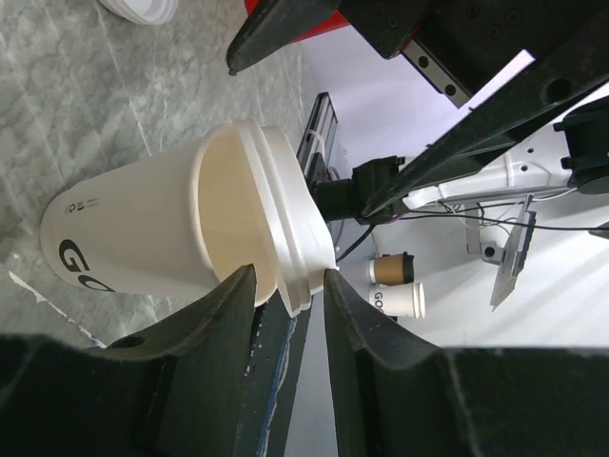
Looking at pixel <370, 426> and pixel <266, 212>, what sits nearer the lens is pixel <370, 426>.
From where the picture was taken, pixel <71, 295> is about 20.8 cm away.
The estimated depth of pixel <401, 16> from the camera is 17.7 cm.
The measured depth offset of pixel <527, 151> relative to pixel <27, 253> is 25.0 cm.
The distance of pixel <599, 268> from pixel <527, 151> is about 93.7 cm.
